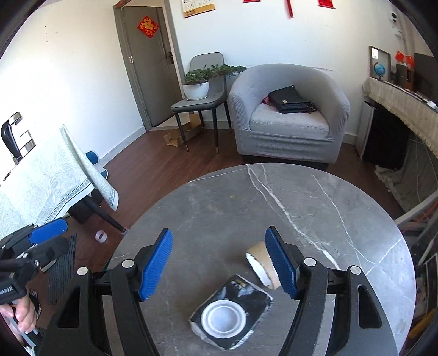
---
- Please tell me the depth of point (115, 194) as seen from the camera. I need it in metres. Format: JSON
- {"result_m": 0.612}
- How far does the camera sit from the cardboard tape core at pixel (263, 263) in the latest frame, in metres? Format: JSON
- {"result_m": 0.146}
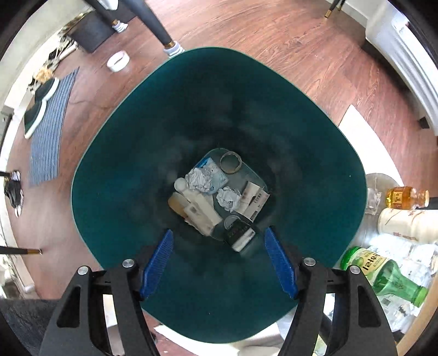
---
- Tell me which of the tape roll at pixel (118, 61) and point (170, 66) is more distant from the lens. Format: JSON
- {"result": "tape roll at pixel (118, 61)"}
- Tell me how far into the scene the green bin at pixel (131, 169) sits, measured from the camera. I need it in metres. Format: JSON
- {"result_m": 0.197}
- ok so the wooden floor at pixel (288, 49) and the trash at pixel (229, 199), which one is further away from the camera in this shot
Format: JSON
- {"result": "wooden floor"}
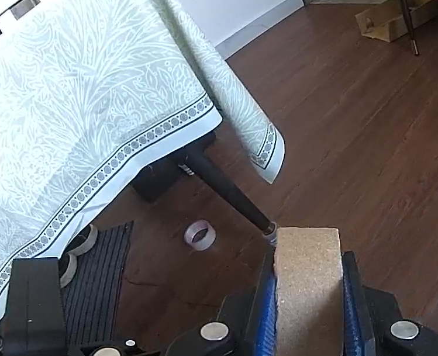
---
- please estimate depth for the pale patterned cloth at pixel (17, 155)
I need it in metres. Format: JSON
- {"result_m": 0.422}
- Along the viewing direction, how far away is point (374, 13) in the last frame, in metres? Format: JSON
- {"result_m": 1.395}
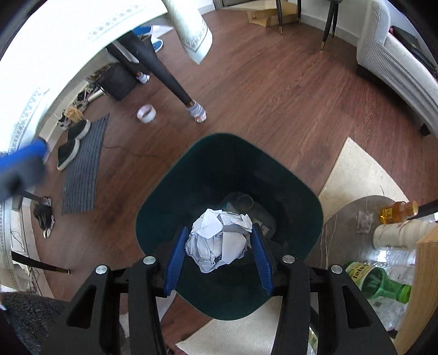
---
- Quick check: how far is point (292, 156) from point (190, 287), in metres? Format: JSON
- {"result_m": 0.468}
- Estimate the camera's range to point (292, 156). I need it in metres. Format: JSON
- {"result_m": 0.499}
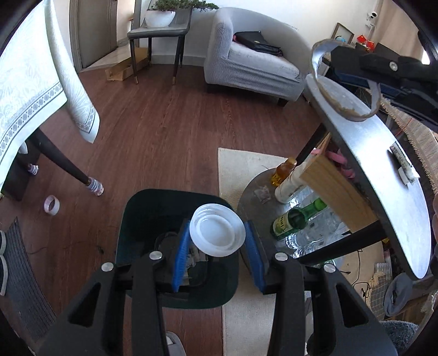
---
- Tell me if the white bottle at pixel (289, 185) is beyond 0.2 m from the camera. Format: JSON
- {"result": true}
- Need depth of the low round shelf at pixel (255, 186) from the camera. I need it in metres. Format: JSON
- {"result_m": 0.551}
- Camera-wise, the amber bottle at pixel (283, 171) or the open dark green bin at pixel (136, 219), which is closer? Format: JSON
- {"result": "open dark green bin"}
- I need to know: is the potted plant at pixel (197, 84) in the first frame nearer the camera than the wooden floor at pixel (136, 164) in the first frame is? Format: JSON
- {"result": true}
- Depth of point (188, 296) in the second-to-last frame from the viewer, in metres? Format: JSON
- {"result_m": 0.190}
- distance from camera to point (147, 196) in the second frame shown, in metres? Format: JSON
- {"result_m": 0.265}
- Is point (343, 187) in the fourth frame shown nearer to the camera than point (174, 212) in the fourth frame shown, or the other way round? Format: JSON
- {"result": "point (174, 212) in the fourth frame shown"}
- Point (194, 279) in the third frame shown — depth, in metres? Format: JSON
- {"result_m": 0.939}
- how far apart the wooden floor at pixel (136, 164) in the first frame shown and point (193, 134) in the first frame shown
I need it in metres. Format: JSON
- {"result_m": 0.652}
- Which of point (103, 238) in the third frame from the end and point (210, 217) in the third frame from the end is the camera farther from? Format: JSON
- {"result": "point (103, 238) in the third frame from the end"}
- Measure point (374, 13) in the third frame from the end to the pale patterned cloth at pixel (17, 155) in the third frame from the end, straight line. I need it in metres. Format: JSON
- {"result_m": 1.540}
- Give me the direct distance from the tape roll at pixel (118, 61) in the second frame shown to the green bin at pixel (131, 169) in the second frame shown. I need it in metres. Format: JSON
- {"result_m": 0.542}
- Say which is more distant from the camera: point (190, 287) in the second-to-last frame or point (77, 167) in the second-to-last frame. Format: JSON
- {"result": "point (77, 167) in the second-to-last frame"}
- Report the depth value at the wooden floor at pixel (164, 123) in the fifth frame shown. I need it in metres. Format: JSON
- {"result_m": 0.822}
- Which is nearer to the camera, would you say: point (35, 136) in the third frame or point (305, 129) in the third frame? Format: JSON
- {"result": "point (35, 136) in the third frame"}
